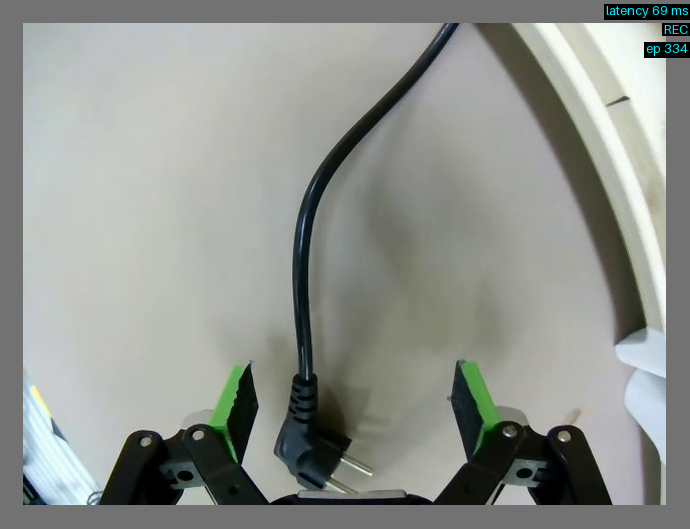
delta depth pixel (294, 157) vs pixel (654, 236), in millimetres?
Roughly 63 mm.
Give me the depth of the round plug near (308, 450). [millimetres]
Roughly 162 mm.
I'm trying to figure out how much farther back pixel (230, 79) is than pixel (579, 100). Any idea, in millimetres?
Roughly 55 mm.
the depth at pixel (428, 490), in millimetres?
Roughly 193 mm.
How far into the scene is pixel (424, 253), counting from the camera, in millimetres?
Roughly 170 mm.
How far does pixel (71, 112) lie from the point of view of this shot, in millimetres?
Roughly 174 mm.
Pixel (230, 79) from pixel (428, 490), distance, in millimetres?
Roughly 261 mm.
